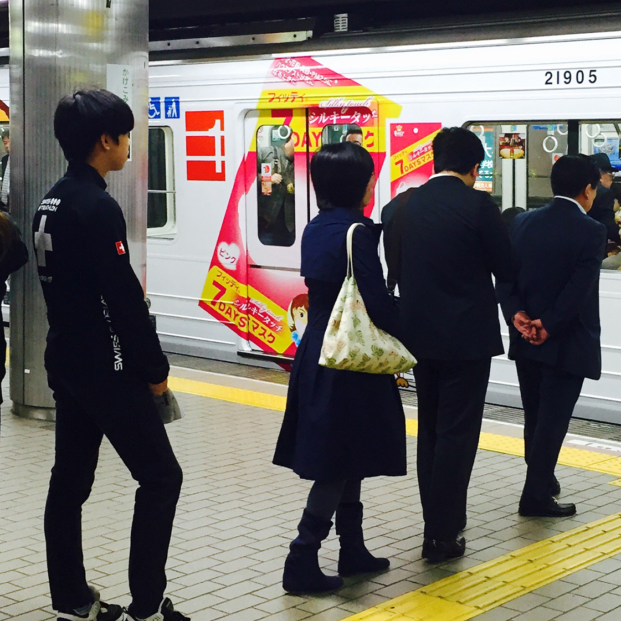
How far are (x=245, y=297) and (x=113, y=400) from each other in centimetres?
618

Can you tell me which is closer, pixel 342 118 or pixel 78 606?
pixel 78 606

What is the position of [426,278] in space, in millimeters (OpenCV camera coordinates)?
(474, -130, 5175)

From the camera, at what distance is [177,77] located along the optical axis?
1046 centimetres

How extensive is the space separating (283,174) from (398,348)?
17.3 feet

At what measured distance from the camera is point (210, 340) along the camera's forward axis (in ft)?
34.5

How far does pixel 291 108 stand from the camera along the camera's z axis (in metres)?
9.65

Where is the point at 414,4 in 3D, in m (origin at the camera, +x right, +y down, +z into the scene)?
(0.94, -2.77, 11.30)

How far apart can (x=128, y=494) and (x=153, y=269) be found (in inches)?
189

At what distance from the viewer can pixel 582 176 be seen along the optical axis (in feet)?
19.2

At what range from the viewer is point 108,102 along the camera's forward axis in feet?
13.4

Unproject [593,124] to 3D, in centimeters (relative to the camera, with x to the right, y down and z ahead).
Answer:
(180, -118, 802)

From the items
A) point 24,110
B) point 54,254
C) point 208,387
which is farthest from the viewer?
point 208,387

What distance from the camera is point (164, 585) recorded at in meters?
4.27

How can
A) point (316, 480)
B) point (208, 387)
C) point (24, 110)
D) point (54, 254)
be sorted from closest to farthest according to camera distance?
point (54, 254) → point (316, 480) → point (24, 110) → point (208, 387)

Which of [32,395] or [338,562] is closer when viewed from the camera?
[338,562]

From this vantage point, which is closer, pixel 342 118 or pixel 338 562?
pixel 338 562

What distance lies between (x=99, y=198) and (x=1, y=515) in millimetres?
2488

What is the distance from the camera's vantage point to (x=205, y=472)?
22.3 feet

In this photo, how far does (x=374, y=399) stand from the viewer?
4762 mm

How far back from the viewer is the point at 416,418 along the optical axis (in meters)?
8.02

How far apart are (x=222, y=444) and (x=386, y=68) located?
3136 millimetres

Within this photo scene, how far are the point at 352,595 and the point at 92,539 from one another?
1.29m
